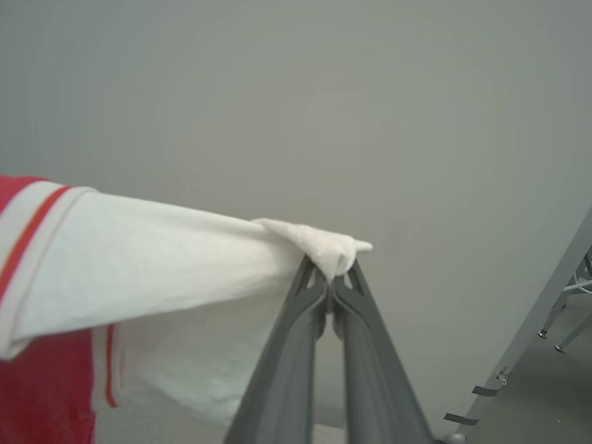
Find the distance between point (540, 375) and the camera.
Approx. 109 centimeters
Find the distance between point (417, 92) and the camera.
Approx. 33 centimeters
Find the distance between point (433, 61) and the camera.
Approx. 32 centimeters
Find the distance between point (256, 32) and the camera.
Approx. 34 centimeters
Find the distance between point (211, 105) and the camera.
Approx. 38 centimeters
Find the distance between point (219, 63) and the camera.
Approx. 36 centimeters
